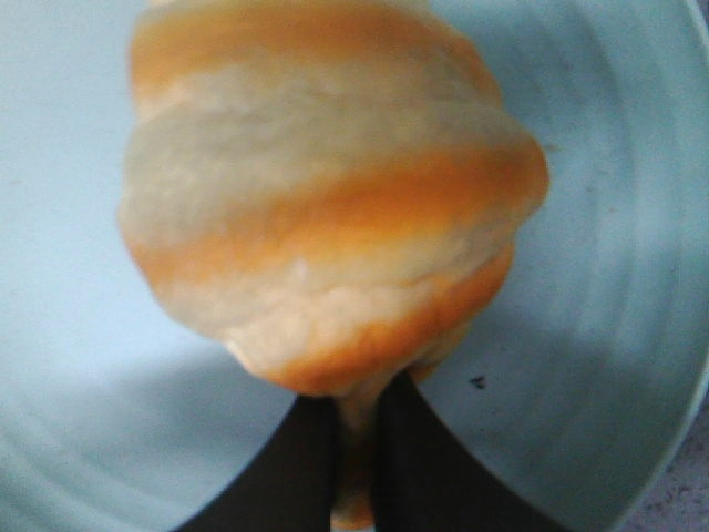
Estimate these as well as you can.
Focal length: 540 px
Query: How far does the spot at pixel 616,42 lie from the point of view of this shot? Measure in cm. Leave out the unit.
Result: 13.3
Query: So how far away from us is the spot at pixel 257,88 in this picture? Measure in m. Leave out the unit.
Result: 0.101
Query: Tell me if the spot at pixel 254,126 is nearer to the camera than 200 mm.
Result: yes
